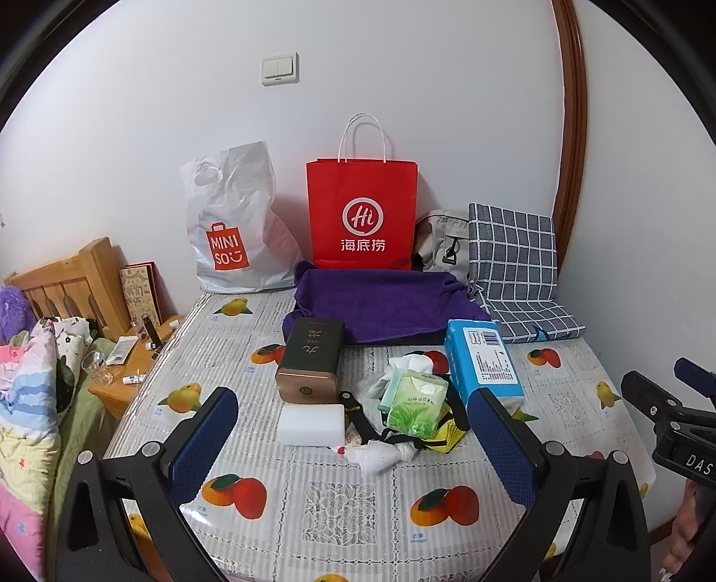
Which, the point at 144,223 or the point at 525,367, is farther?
the point at 144,223

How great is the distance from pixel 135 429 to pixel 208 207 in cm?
41.4

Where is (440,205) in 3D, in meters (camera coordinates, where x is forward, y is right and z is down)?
(0.659, 0.227, -0.277)

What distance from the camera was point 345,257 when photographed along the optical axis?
0.614 meters

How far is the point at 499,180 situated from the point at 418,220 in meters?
0.272

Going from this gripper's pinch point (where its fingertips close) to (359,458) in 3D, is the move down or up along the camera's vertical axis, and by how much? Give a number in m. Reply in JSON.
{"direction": "down", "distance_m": 0.129}

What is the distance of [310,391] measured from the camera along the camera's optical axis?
0.349m

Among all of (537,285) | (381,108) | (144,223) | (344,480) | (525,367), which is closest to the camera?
(344,480)

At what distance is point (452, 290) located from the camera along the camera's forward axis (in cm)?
55.6

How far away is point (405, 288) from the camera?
61.2cm

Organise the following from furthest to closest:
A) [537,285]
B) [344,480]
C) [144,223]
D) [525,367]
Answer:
[144,223] > [537,285] > [525,367] > [344,480]

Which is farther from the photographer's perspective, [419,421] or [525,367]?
[525,367]

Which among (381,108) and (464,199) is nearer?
(381,108)

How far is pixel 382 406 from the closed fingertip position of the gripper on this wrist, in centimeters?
20.9

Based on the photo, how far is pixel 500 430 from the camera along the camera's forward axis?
79 millimetres

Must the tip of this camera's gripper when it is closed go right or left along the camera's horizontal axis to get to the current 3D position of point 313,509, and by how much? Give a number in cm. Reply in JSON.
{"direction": "left", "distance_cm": 4.4}

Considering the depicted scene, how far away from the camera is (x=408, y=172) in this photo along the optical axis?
50.3 centimetres

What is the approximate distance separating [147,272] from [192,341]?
462 millimetres

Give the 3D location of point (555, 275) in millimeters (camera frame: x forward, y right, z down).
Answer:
(555, 512, -91)

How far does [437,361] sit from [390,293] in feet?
0.698

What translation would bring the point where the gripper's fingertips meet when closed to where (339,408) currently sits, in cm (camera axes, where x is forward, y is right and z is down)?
(19.6, -1.7, 8.7)

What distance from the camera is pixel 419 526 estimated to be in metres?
0.227

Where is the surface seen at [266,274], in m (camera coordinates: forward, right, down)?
(0.563, -0.185, -0.077)

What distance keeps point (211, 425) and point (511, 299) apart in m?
0.641

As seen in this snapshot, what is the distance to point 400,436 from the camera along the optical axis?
0.294 meters

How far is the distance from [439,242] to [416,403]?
42.6 centimetres

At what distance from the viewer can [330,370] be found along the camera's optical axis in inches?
13.43
